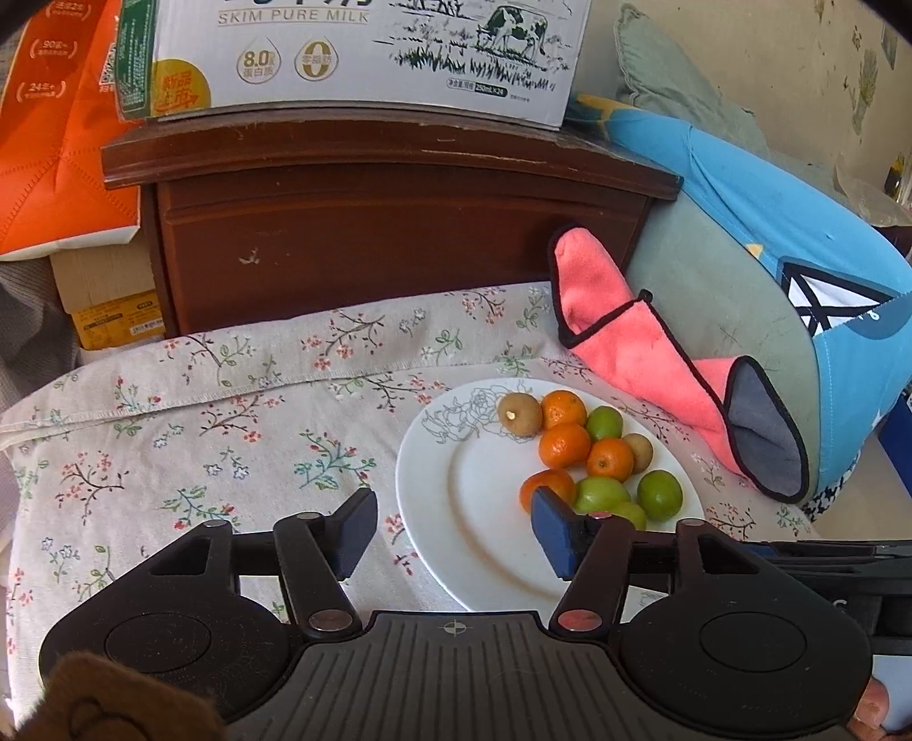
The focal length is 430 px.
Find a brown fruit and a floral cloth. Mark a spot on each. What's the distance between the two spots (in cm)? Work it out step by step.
Brown fruit: at (517, 410), depth ≈ 27.4 cm
Floral cloth: at (251, 426), depth ≈ 25.5 cm
Offset in the image plane ≈ 17.4 cm
Depth offset = 27.4 - 25.5 = 1.9 cm
Straight-line distance = √(offset in the image plane² + depth offset²) = √(17.4² + 1.9²) = 17.5 cm
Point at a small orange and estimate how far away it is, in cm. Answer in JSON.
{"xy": [609, 456], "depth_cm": 25.2}
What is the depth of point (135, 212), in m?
0.254
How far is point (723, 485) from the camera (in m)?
0.297
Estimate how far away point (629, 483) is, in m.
0.265
